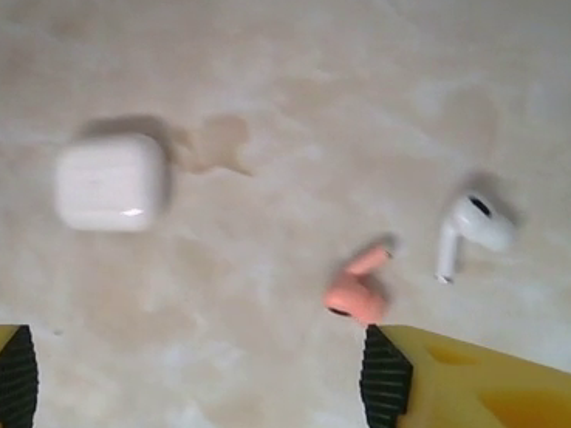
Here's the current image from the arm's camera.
If the camera rolled a full turn around its lens axis, which side of the image would the tiny white stemmed earbud at (x=472, y=227) be on, left or right?

Right.

To drag a cursor across this photo from the tiny white stemmed earbud at (x=472, y=227) to the loose salmon-pink stemmed earbud at (x=359, y=289), which way would you move the mouse, right or left?

Left.

Which side, right or left, should the arm veer to avoid clipping the closed white rounded case at (x=112, y=183)?

Right.

To centre the closed white rounded case at (x=112, y=183) in the frame, would a left or right pan of the camera help?

Left.

